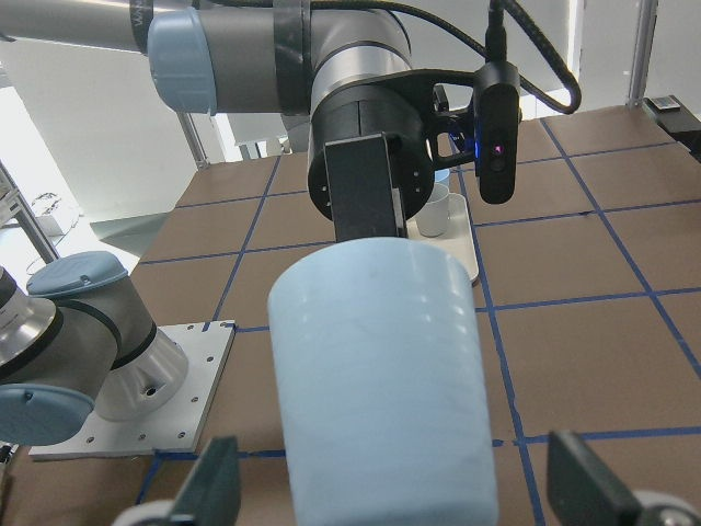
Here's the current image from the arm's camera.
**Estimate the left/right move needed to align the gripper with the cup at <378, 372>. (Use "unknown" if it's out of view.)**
Left 0.2 inches

